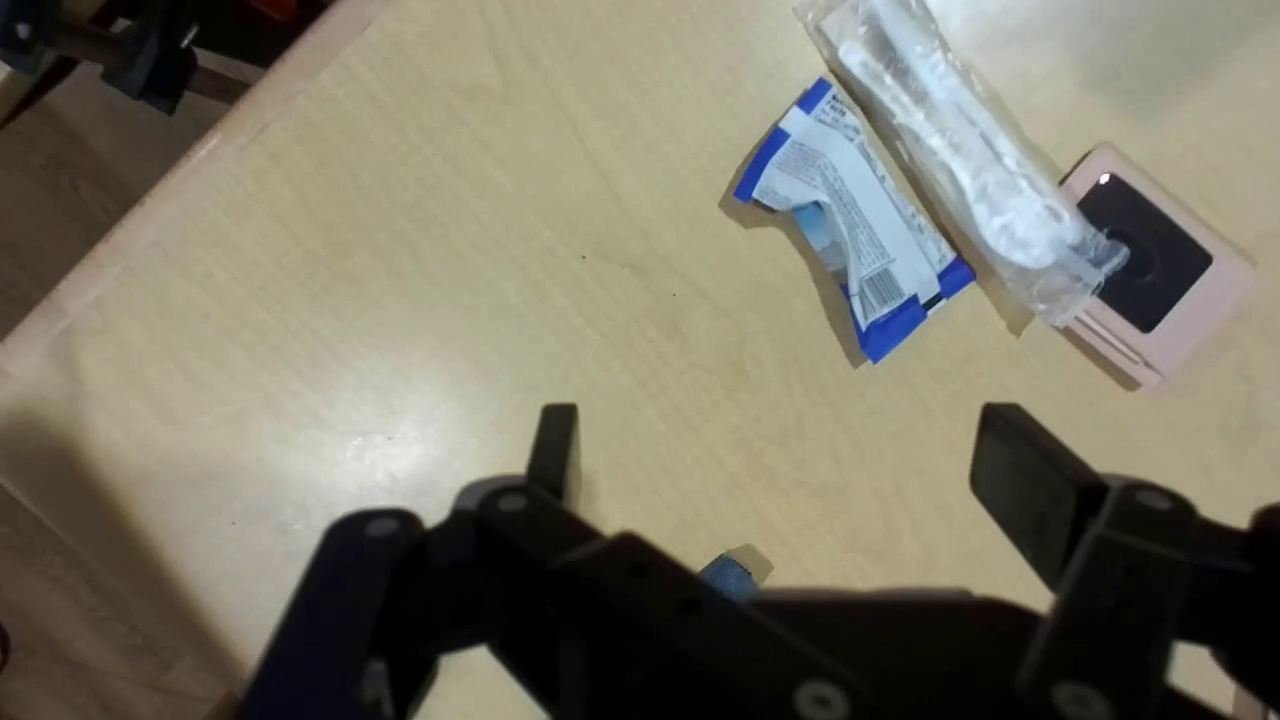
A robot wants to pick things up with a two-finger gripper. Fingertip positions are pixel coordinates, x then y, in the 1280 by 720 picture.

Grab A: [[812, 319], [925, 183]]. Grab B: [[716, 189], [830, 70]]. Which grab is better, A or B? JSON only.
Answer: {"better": "A", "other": "slips"}

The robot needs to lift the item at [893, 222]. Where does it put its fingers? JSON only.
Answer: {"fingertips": [[806, 289], [926, 179]]}

